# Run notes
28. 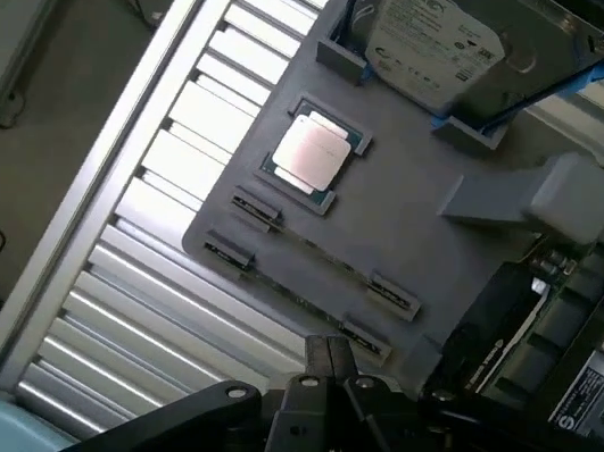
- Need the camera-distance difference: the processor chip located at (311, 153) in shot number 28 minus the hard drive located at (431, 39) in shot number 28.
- 7.5 centimeters
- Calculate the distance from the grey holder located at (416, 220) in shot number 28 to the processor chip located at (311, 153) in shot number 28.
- 8.7 centimeters
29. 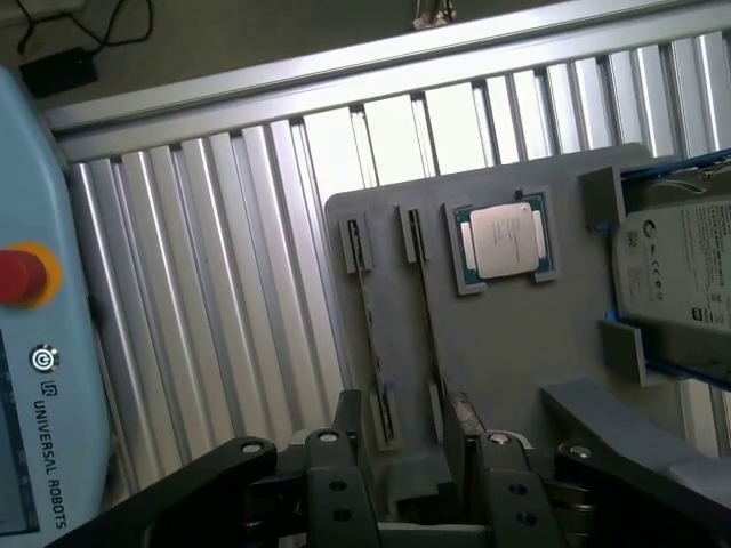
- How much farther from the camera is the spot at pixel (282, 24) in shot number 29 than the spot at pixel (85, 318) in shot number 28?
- 76.7 centimeters
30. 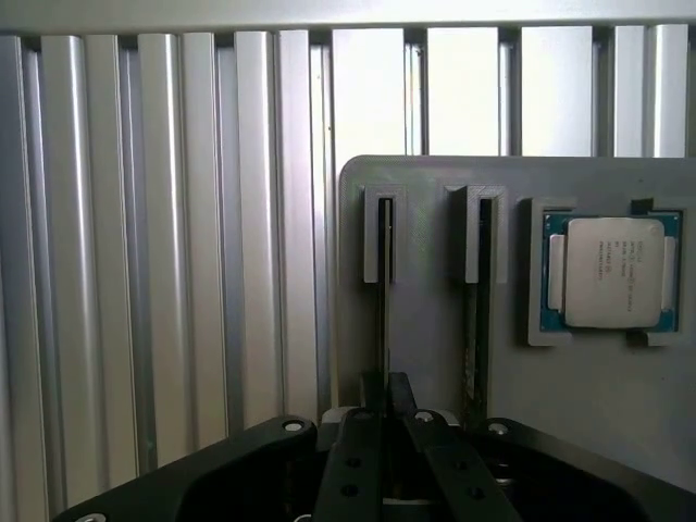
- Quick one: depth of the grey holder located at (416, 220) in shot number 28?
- 31.1 centimeters
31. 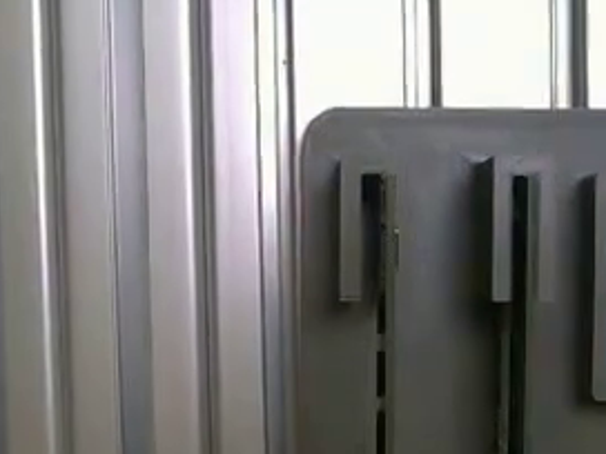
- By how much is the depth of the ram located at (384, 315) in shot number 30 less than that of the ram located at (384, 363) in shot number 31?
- 6.5 centimeters
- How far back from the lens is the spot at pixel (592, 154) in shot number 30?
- 18.2 centimeters
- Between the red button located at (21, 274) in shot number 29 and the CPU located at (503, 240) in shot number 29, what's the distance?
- 26.9 centimeters
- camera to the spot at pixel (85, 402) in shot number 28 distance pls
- 32.7 centimeters
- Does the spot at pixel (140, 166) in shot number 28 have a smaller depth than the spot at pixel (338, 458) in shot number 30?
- no
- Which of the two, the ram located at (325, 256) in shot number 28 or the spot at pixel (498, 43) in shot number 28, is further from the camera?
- the ram located at (325, 256) in shot number 28
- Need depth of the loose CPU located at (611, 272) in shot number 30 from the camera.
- 16.1 centimeters
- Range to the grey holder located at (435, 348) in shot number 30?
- 17.6 centimeters
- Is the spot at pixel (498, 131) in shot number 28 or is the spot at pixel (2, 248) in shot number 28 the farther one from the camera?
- the spot at pixel (2, 248) in shot number 28
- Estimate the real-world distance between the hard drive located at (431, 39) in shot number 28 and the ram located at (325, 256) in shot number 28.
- 15.3 centimeters
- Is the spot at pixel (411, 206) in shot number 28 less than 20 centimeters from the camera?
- no
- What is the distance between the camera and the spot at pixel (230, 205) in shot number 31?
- 23.9 centimeters
